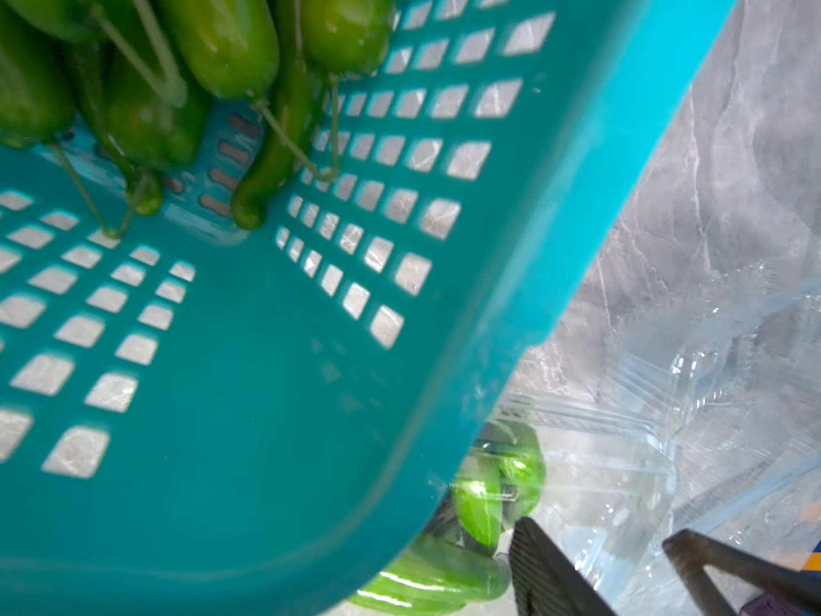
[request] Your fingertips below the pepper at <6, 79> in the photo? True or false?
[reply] true
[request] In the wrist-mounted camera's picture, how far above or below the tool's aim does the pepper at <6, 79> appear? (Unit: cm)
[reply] 9.7 centimetres up
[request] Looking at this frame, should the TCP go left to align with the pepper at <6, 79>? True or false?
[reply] true
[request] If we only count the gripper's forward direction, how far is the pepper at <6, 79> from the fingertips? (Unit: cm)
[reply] approx. 3.9 centimetres
